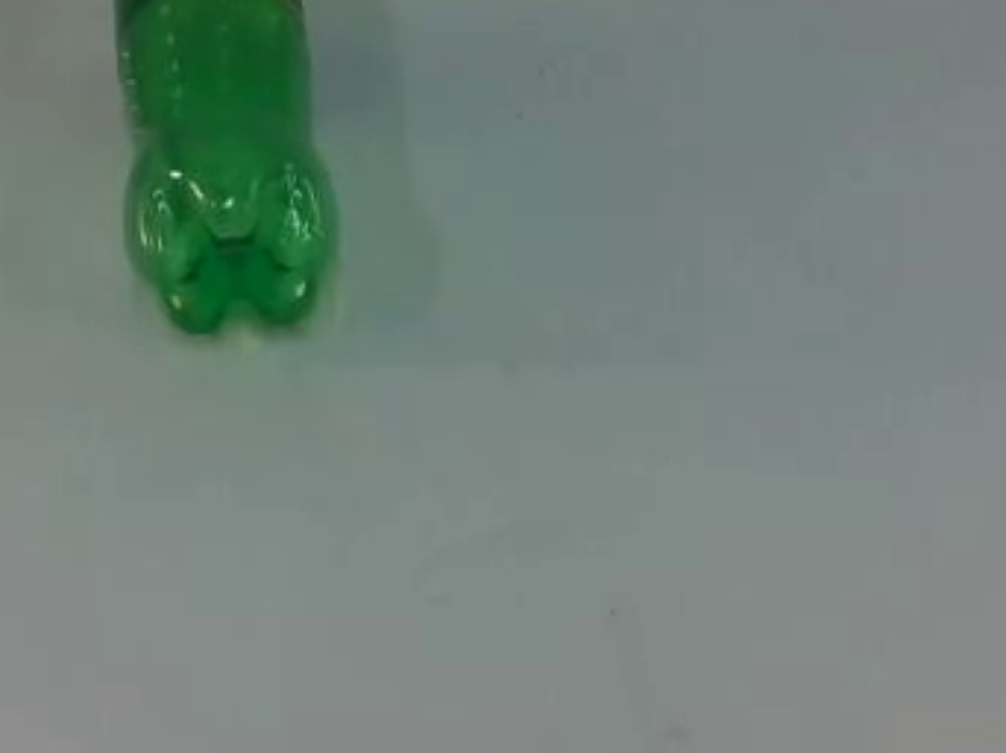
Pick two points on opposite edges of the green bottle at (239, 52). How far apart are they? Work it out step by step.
Actual size ≈ 5.6 cm
Endpoints: (121, 59), (305, 49)
Apparent size = sqrt((305 - 121)^2 + (59 - 49)^2) = 184 px
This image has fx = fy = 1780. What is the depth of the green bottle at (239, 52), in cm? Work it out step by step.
Distance from the camera = focal length * actual size / apparent size = 1780 * 5.6 / 184 = 54.2 cm
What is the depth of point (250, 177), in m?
0.501
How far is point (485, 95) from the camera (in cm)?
59.1
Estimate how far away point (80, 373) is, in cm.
51.8
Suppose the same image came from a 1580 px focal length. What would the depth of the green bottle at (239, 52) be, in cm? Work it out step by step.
Distance from the camera = focal length * actual size / apparent size = 1580 * 5.6 / 184 = 48.1 cm
